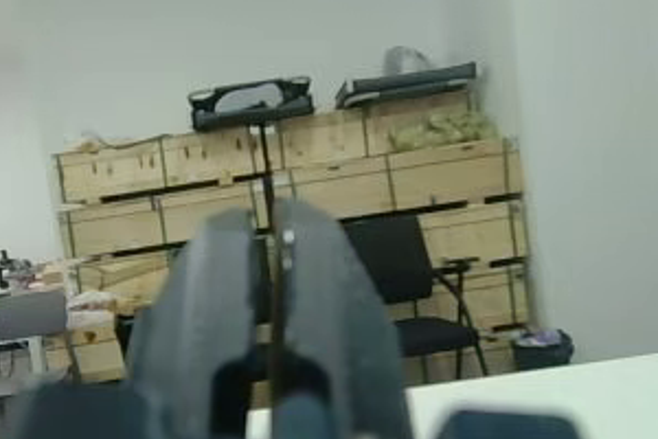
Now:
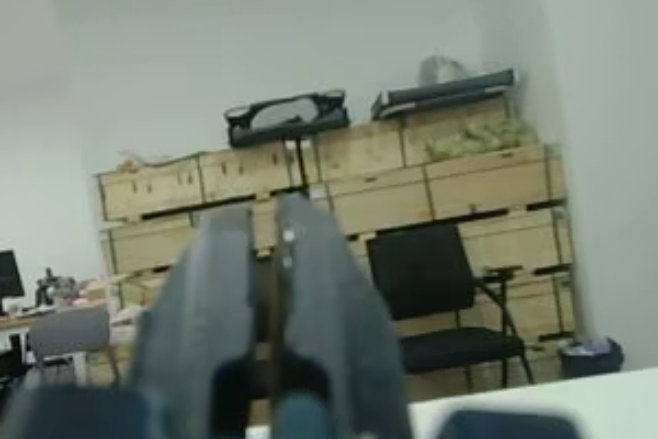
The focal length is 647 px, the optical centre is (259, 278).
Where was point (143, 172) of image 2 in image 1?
[104, 153]
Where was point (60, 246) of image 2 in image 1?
[14, 227]
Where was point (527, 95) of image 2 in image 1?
[488, 89]
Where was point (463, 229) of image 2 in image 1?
[423, 220]
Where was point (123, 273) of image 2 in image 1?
[82, 256]
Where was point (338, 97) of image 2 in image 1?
[303, 84]
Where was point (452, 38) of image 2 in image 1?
[415, 30]
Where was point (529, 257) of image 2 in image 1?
[486, 249]
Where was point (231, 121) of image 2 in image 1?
[195, 105]
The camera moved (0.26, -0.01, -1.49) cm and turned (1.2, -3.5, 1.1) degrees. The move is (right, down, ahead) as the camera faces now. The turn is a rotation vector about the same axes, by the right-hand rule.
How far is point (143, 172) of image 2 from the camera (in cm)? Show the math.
Same point in image 1: (104, 153)
Lens distortion: small
Without the rotation = (104, 153) rotated by (-1.2, 3.5, -1.1) degrees = (144, 171)
Parallax in x = 144 - 143 = 1 px, too small to triangulate
Estimated depth ≈ 366.9 cm
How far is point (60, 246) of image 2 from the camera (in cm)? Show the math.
Same point in image 1: (14, 227)
Lens distortion: small
Without the rotation = (14, 227) rotated by (-1.2, 3.5, -1.1) degrees = (58, 246)
Parallax in x = 58 - 60 = -2 px, too small to triangulate
Estimated depth ≈ 495.5 cm
